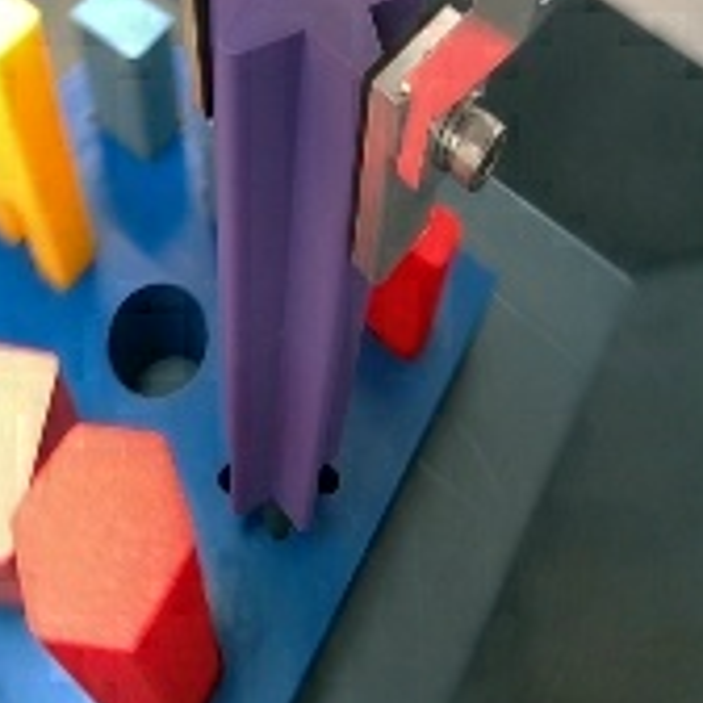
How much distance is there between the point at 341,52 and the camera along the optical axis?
0.112 metres

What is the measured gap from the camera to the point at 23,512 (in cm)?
13.8

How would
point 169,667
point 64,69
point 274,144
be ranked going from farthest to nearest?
point 64,69 > point 169,667 > point 274,144

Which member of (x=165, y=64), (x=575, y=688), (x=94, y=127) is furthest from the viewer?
(x=94, y=127)

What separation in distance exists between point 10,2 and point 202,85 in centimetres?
10.3

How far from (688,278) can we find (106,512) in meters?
0.307

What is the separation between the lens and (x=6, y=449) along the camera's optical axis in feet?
0.635

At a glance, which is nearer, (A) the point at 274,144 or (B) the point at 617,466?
(A) the point at 274,144

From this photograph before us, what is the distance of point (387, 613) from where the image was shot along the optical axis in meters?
0.292

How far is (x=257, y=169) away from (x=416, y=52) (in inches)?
1.45

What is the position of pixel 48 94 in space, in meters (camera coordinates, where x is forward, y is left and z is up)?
(0.216, 0.107, 0.068)

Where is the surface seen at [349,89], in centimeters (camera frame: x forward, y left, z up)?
(11.3, 0.0, 3.4)

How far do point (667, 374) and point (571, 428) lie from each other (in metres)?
0.047

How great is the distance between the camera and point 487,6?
10.5 centimetres

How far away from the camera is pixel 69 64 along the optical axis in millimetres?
395

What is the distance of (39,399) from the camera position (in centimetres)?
20.2

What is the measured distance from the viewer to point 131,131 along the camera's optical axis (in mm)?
298

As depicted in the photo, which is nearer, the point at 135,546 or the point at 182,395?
the point at 135,546

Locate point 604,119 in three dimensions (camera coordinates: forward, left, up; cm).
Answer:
(34.7, -13.0, 9.1)

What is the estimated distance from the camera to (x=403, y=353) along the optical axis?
0.281 metres

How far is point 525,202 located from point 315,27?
0.975 ft

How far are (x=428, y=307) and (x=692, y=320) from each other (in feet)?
0.481

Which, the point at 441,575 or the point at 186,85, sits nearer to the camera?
the point at 441,575
